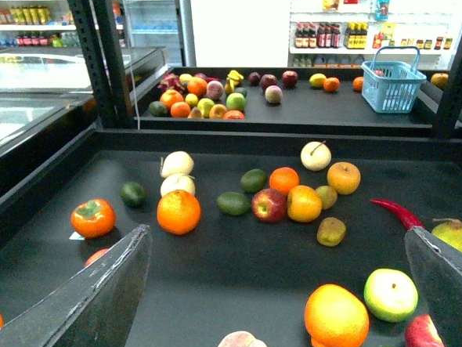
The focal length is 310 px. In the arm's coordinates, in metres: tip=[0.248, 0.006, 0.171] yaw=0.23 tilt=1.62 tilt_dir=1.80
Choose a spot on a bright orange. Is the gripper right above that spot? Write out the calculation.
Bright orange: pixel (337, 316)
Spot straight below the gripper: below the image
Gap right in the image: about 0.108 m
Gap up in the image: about 0.228 m
Image right, in the arm's axes = (cos(yaw), sin(yaw)) = (cos(0.23), sin(0.23)) = (0.974, 0.228)
Image up, in the arm's axes = (-sin(yaw), cos(yaw)) = (-0.228, 0.974)
Move = gap right * image right + gap up * image up = 0.108 * (0.974, 0.228) + 0.228 * (-0.228, 0.974) = (0.053, 0.247) m
New position = tip + move = (0.248, 0.006) + (0.053, 0.247) = (0.301, 0.253) m
Distance to move = sqrt(0.053^2 + 0.247^2) = 0.253 m
Lined up (within 0.02 m)? 0.253 >= 0.02, so no
